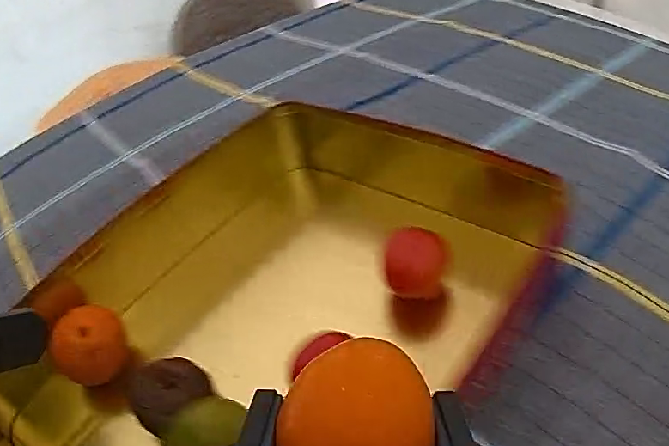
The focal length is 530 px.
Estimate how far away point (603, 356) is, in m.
0.207
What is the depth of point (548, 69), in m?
0.396
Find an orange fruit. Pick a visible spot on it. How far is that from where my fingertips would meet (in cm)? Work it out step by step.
Where the fingertips would meet: at (356, 416), depth: about 12.9 cm
Orange fruit: at (354, 425), depth: about 9.7 cm
Forward = object depth - fingertip depth = 9.7 - 12.9 = -3.2 cm
Right of the fingertips: about -0.1 cm
Down from the fingertips: about -0.7 cm
Distance = sqrt(forward^2 + right^2 + down^2) = sqrt((-3.2)^2 + (-0.1)^2 + (-0.7)^2) = 3.3 cm
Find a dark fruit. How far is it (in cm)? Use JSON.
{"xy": [163, 387], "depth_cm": 19.8}
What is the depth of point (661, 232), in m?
0.252
